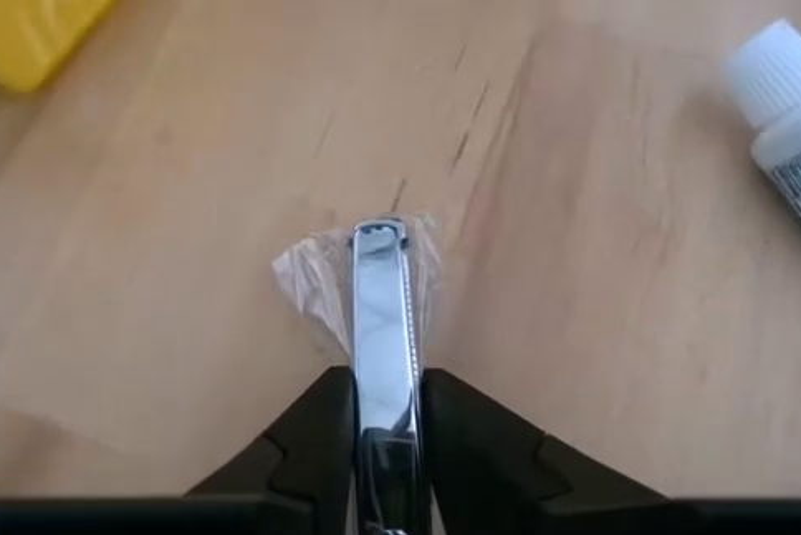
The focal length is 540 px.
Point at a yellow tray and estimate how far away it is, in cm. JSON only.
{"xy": [10, 38], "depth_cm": 11.8}
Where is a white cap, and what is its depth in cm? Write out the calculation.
Position in the image: (778, 72)
Edges: (755, 37), (799, 103)
Size in the image = √((799 − 755)² + (103 − 37)²) = 79 px
Real size ≈ 1.8 cm
Depth = focal length × real size / size in the image = 540 × 1.8 / 79 = 12.3 cm
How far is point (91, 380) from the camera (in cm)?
11.6
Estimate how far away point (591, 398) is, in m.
0.12
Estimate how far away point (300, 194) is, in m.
0.13
